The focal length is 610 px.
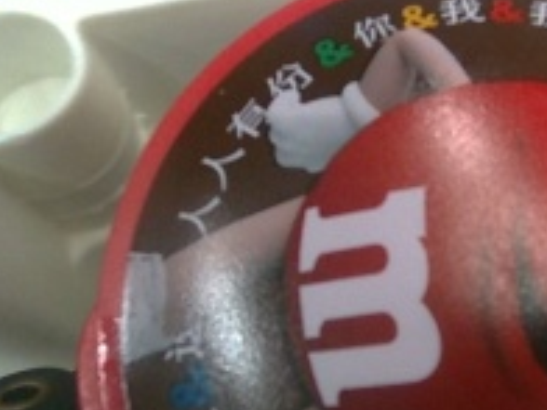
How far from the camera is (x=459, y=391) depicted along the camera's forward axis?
0.038m

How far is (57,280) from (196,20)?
37 millimetres

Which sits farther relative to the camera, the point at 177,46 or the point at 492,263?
the point at 177,46

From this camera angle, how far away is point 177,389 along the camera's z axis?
4.3 cm

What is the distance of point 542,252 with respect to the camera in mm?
40

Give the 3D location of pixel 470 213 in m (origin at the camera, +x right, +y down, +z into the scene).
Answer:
(0.014, 0.001, 0.042)

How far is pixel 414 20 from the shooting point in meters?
0.049

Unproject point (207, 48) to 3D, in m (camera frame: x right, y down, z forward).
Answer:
(-0.008, -0.019, 0.079)

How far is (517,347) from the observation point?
0.039 metres

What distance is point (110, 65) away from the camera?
79 millimetres

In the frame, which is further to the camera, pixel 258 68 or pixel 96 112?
pixel 96 112

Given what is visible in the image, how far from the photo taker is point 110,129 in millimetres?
78

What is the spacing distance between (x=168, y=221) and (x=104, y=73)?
35 mm

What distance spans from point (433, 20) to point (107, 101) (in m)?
0.043

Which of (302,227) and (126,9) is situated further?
(126,9)

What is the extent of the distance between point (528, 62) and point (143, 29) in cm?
4.7

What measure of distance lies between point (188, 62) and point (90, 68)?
0.013 metres

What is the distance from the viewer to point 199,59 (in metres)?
0.081

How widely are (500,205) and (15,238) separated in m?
0.056

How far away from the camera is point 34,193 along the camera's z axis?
0.077m

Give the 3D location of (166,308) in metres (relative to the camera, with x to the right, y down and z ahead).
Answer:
(-0.007, 0.007, 0.045)
